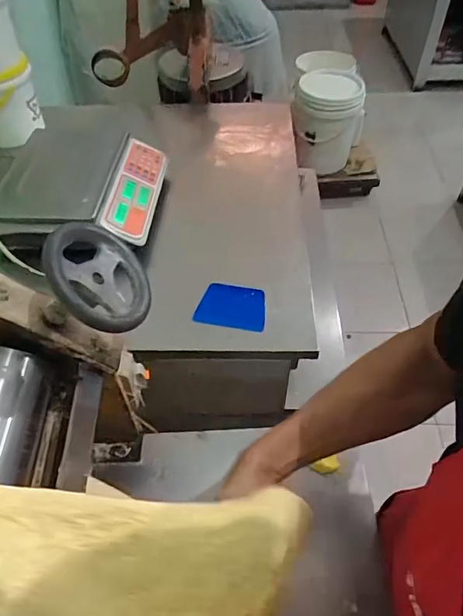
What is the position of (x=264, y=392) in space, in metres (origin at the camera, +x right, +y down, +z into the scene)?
(0.068, 0.176, 0.927)

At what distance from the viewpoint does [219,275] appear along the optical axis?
218.6 centimetres

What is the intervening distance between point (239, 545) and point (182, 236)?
5.531 feet

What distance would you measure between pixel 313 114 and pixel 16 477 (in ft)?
6.25

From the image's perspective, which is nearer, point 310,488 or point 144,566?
point 144,566

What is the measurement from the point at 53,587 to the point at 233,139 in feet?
3.55

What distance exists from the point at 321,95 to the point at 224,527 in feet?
6.75

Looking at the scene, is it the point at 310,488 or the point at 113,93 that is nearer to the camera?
the point at 310,488

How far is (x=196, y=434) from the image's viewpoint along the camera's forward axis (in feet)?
2.51

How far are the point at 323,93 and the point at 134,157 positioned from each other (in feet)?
4.47

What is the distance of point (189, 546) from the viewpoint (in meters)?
0.38

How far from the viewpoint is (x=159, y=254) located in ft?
6.57

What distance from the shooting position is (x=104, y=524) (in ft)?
1.28

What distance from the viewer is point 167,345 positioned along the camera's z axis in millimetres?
796

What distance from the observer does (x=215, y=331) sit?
0.82 metres

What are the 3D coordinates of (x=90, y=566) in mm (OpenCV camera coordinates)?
(-119, 219, 379)

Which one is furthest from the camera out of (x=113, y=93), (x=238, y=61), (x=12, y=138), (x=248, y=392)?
(x=238, y=61)

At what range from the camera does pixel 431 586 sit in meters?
0.33

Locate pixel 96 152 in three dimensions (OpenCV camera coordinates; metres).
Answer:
(-0.325, -0.375, 1.081)

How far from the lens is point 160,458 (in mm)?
744

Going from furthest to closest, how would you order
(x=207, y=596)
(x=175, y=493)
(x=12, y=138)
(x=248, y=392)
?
(x=12, y=138) > (x=248, y=392) > (x=175, y=493) > (x=207, y=596)

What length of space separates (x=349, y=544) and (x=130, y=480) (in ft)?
1.18
